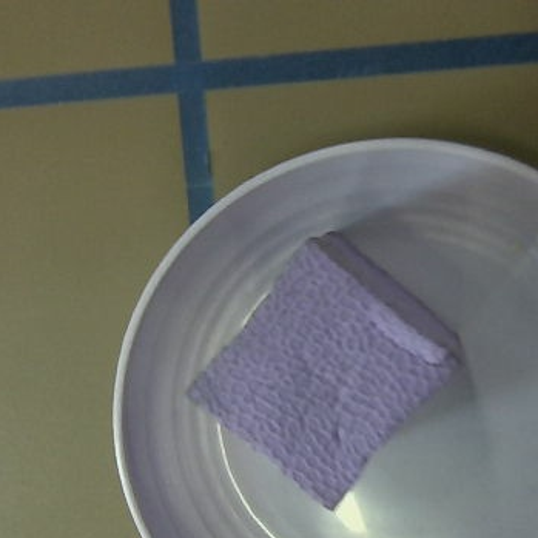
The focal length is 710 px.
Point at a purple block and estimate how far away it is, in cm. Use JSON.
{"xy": [341, 353], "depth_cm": 24.3}
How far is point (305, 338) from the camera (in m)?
0.245
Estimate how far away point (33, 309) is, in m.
0.274
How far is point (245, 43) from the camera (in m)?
0.247
